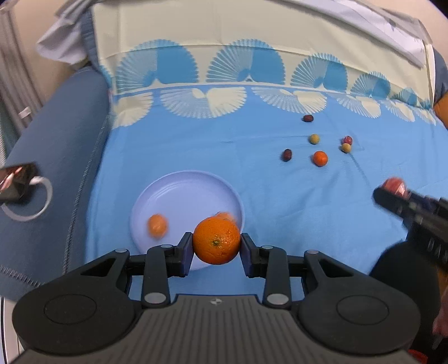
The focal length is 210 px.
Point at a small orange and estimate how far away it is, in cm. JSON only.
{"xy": [157, 225], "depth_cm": 33.3}
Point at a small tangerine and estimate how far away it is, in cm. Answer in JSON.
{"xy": [320, 158], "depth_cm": 44.3}
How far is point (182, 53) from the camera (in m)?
0.541
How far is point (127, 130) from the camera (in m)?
0.534
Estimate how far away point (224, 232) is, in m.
0.138
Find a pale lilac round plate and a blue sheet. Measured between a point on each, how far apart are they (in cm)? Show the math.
Pale lilac round plate: pixel (168, 188), depth: about 40.6 cm
Blue sheet: pixel (280, 210), depth: about 38.5 cm
Offset in the image plane: about 22.2 cm
Depth offset = 40.6 - 38.5 = 2.1 cm
Total distance = sqrt(offset in the image plane^2 + depth offset^2) = sqrt(22.2^2 + 2.1^2) = 22.3 cm
